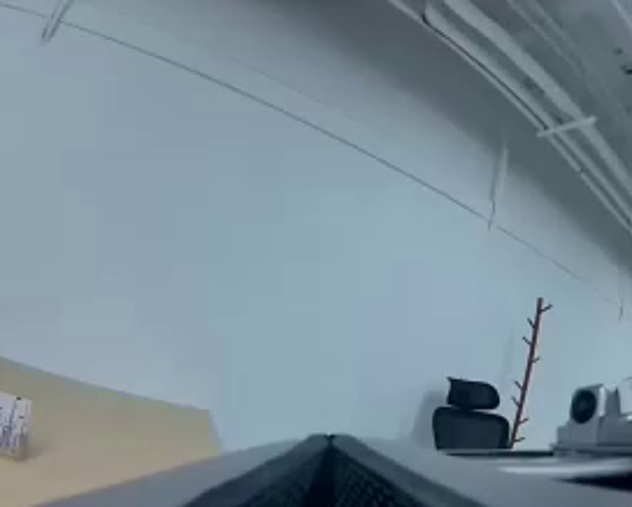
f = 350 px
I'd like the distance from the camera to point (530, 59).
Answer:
The depth is 1.47 metres.
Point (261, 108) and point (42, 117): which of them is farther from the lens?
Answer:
I think point (261, 108).
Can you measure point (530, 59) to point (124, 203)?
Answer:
I get 1.99 metres.
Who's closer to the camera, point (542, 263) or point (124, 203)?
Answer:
I'd say point (124, 203).
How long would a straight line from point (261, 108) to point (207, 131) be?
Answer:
They're about 0.27 metres apart.
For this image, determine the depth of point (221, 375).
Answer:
Maybe 1.36 metres.
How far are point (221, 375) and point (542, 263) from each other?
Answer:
Looks like 2.30 metres.
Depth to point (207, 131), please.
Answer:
Its depth is about 1.39 metres.
